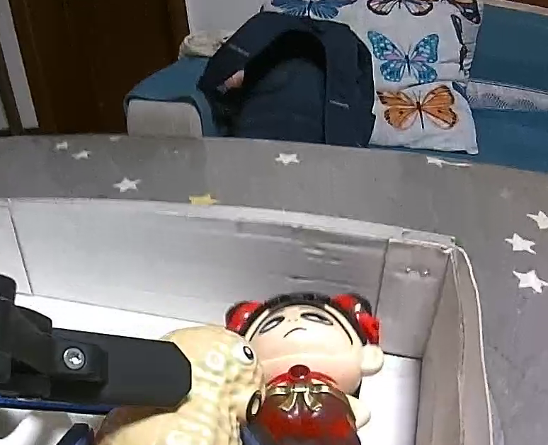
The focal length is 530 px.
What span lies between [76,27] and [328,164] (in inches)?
87.86

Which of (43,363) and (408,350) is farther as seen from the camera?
(408,350)

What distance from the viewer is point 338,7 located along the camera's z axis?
1489 millimetres

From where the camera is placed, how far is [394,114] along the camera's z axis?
1385mm

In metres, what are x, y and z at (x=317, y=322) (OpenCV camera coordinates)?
(0.018, 0.039, 0.204)

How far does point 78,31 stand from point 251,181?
2225 millimetres

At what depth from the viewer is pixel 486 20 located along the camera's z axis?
1.51m

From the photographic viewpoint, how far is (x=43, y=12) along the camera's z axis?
7.107 ft

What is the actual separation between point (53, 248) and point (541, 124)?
63.02 inches

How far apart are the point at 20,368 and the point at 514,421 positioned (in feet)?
0.72

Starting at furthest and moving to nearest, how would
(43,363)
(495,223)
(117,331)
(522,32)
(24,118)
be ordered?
1. (24,118)
2. (522,32)
3. (495,223)
4. (117,331)
5. (43,363)

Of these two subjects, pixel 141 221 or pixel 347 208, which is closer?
pixel 141 221

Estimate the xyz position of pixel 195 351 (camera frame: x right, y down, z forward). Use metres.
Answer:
(-0.021, 0.035, 0.139)

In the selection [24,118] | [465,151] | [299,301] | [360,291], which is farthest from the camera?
[24,118]

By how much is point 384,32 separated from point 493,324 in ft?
4.30

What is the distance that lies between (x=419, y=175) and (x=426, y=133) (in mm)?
970

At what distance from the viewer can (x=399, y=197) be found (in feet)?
1.36

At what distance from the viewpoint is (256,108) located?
1.25 metres

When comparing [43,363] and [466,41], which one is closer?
[43,363]

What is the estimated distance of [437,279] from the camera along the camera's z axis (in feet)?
0.77

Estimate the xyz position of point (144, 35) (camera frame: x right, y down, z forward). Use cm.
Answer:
(-54.3, -85.9, 221.7)

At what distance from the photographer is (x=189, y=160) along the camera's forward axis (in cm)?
49.5

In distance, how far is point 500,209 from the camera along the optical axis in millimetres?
401
